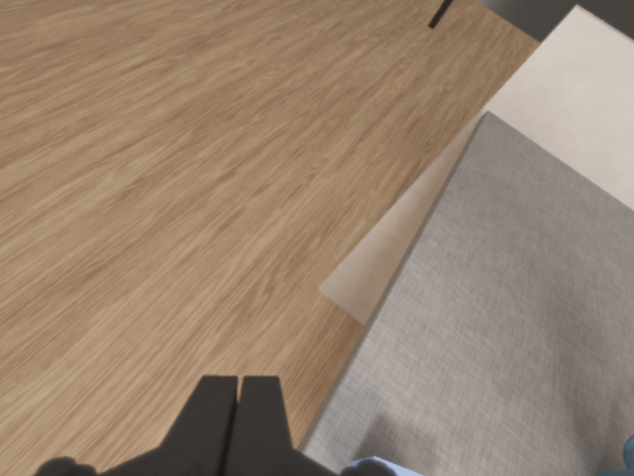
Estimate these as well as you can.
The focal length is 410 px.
[request] What depth would a depth sensor at the camera report for the surface at (415,332)? Measure in centimeters. Reply in plain English.
[reply] 50.8 centimeters from the camera.
[request] Checking: how far is the surface at (241,183) from my camera right now? Measure in centimeters. Reply in plain English.
[reply] Around 171.0 centimeters.
[request] Between the surface at (622,356) and the surface at (148,347), how much farther out is the latter? Measure in centimeters. Reply in plain English.
[reply] Just about 59.5 centimeters.
